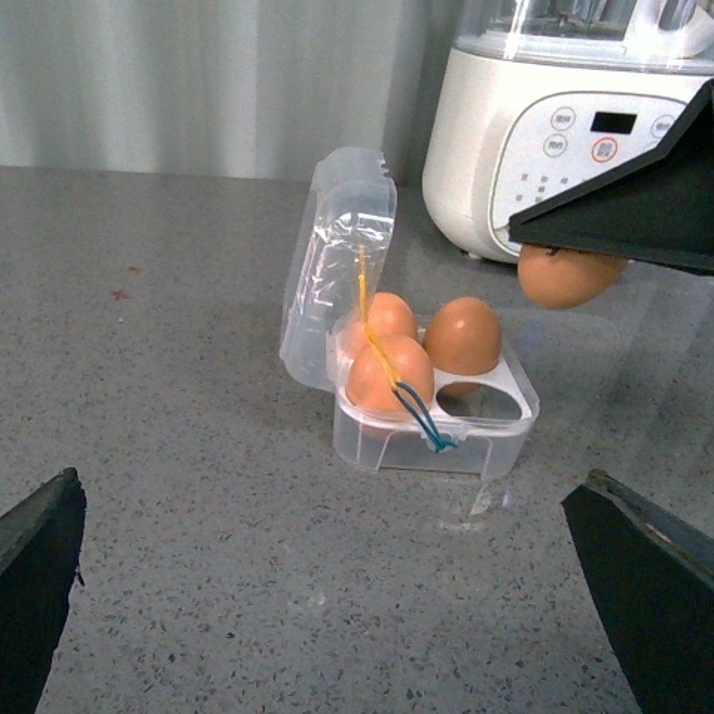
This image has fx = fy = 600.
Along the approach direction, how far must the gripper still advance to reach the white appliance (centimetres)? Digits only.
39.2
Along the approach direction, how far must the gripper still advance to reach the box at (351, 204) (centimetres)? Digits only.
16.2
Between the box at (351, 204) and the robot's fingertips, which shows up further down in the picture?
The robot's fingertips.
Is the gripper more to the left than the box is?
Yes.
